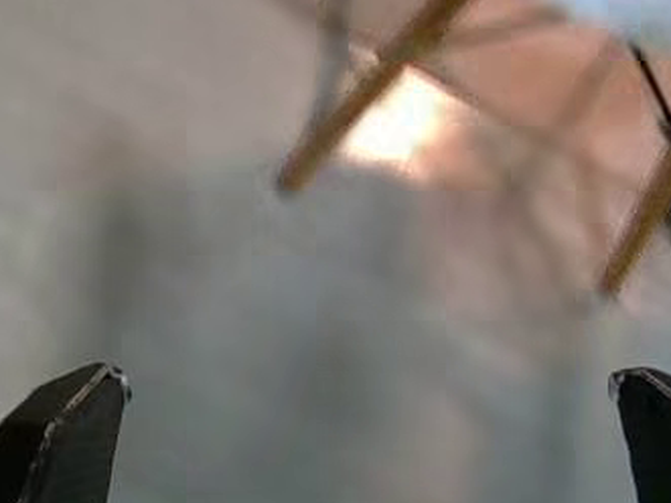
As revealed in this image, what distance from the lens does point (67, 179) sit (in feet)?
2.58

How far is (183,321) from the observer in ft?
2.51

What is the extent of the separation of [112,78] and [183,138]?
9.4 centimetres

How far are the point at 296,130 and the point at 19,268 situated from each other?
0.982ft

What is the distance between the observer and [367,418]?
76.5cm

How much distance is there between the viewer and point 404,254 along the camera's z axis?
81.2 cm

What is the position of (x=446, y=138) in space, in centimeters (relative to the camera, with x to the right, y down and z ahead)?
(11.5, -11.7, 86.5)

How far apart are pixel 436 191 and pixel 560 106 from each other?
0.18 meters

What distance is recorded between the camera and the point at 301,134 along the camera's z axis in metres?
0.84

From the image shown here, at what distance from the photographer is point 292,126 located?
0.84 metres

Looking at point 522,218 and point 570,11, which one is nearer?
point 570,11

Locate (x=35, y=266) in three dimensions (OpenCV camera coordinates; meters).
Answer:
(-0.279, 0.014, 0.760)

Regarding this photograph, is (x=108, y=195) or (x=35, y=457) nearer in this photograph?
(x=35, y=457)

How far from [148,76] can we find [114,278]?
0.21 meters

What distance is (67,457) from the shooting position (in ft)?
0.28

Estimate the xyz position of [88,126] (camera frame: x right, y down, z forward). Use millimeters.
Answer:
(-241, -122, 803)

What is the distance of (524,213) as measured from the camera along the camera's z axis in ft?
2.79

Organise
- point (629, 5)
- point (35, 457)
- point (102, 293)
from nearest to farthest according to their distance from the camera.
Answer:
point (35, 457), point (629, 5), point (102, 293)

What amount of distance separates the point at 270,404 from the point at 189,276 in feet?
0.47

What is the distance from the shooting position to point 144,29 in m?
0.84

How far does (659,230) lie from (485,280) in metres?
0.21

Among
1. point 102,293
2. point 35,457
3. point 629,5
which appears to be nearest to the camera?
point 35,457
